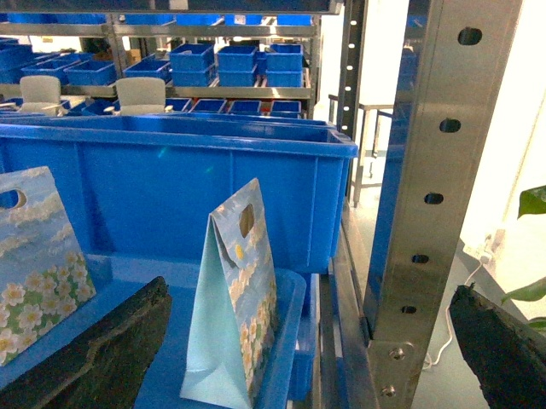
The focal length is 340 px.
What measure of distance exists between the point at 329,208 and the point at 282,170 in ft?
0.236

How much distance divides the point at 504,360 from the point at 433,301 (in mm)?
204

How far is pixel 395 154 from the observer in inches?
9.44

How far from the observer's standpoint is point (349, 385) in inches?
10.31

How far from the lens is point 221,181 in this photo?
1.330 ft

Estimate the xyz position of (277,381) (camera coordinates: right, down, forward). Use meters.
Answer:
(-0.002, 0.128, 0.260)

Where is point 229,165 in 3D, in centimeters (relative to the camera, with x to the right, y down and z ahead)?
(-5.9, -5.4, 39.7)

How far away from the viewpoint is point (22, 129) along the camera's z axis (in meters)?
0.400

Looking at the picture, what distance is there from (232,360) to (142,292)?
18.0 cm

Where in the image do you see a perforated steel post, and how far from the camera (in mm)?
(427, 196), 231 mm

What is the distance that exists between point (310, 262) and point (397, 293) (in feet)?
0.565

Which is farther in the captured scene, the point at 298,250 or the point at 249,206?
the point at 298,250

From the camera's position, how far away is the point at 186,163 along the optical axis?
1.319ft

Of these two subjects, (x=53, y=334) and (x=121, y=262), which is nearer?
(x=53, y=334)

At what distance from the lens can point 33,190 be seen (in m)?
0.337

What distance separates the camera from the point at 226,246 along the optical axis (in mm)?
226

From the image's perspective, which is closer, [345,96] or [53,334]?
[53,334]

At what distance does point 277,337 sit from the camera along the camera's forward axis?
1.084 feet
